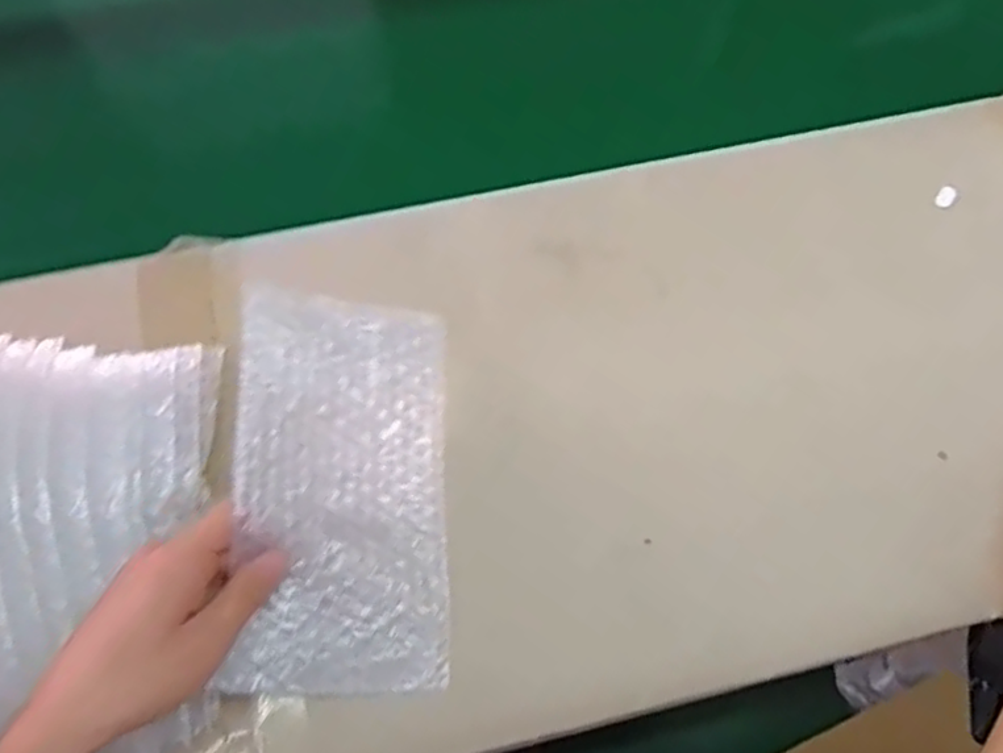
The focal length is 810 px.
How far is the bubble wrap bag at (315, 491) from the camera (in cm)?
44.7
